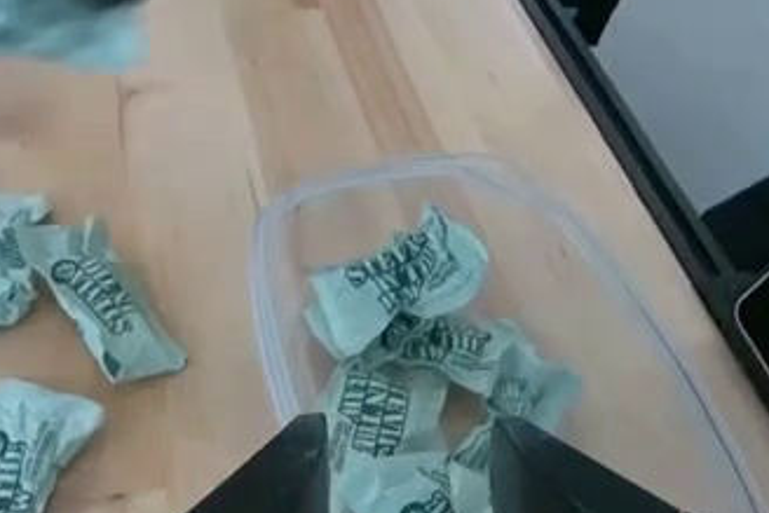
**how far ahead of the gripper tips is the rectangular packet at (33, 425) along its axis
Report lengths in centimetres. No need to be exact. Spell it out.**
Seven centimetres

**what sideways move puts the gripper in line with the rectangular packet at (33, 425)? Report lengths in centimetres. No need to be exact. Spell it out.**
Left by nine centimetres

